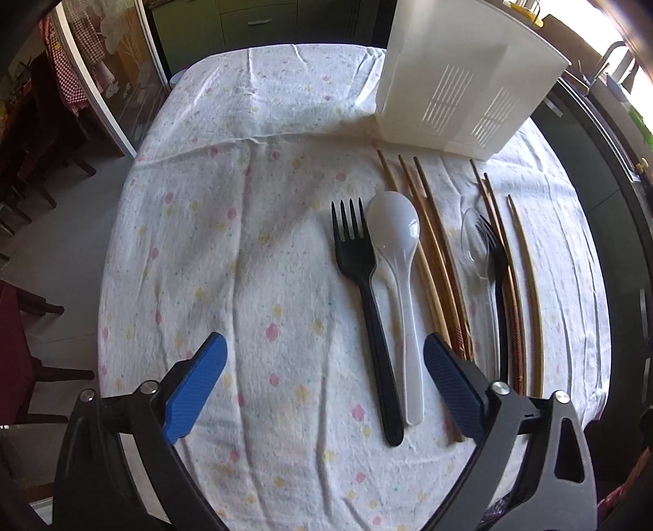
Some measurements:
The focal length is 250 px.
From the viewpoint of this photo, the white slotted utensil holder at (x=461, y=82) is 5.1 inches away.
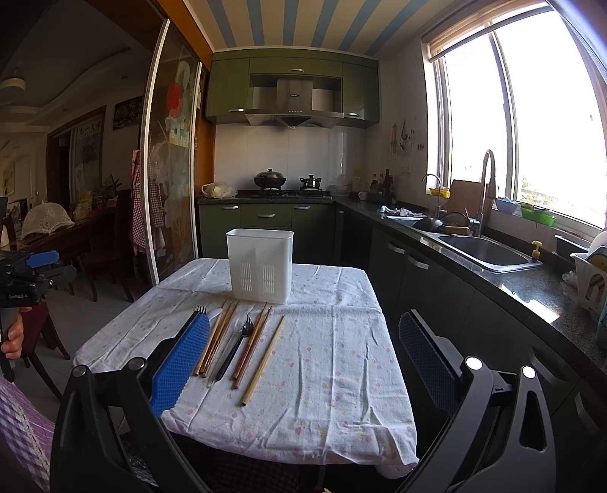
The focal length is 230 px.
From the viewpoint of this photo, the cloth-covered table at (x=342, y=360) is 14.0 inches away.
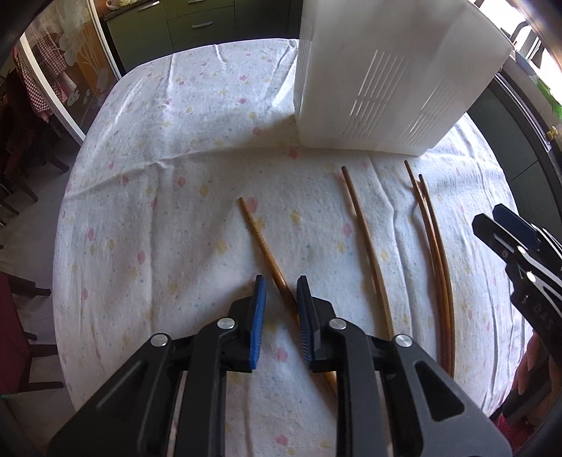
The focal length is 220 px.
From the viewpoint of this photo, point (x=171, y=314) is 4.7 inches away.
